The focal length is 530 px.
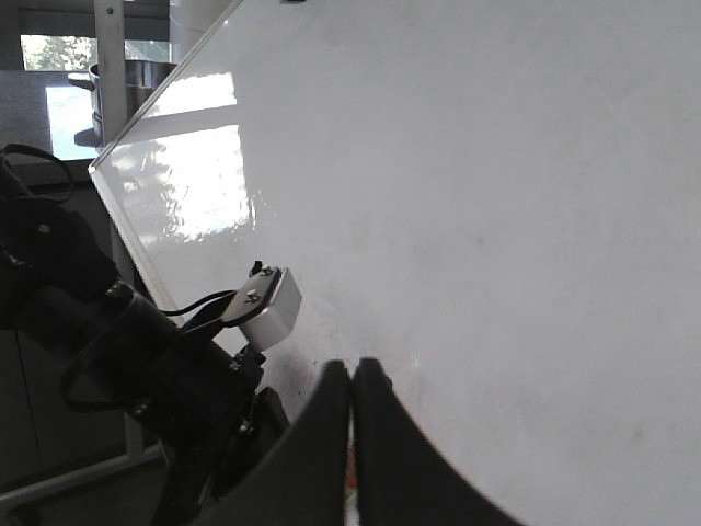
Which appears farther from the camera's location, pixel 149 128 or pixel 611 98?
pixel 149 128

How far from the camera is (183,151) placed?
2.418 feet

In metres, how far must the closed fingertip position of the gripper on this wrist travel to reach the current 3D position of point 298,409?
0.334

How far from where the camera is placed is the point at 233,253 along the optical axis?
57.3cm

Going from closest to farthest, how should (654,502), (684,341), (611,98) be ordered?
(654,502) → (684,341) → (611,98)

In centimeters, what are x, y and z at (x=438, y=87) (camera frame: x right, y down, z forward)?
(7.8, -15.3, 50.2)

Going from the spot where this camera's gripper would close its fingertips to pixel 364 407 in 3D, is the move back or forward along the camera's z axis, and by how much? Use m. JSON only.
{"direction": "back", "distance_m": 0.020}

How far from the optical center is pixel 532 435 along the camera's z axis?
326 millimetres

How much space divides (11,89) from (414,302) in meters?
1.122

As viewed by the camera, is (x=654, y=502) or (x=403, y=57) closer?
(x=654, y=502)

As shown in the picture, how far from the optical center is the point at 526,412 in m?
0.334

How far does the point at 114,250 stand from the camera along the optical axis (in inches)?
38.03

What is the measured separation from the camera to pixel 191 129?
0.748 meters

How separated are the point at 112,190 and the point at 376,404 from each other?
803 millimetres

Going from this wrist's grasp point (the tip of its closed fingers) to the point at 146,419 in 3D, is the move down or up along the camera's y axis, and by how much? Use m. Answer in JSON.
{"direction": "down", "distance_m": 0.062}

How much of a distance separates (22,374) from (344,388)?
3.748 ft

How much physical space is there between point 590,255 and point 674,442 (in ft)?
0.396

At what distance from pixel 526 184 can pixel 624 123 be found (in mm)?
77

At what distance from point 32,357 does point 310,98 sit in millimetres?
786

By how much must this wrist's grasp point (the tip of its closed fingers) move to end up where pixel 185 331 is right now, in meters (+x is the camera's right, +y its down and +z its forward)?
(-0.101, 0.015, 0.201)

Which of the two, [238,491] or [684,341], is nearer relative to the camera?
[238,491]

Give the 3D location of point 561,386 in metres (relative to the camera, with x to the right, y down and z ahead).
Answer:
(0.126, 0.082, 0.329)

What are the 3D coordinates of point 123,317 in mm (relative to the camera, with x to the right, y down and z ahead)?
(-128, 36, 297)

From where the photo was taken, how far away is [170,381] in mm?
298

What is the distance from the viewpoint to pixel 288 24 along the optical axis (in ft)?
2.335

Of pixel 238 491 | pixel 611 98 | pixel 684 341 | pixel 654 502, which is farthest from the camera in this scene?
pixel 611 98

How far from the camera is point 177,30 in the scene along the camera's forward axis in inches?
39.71
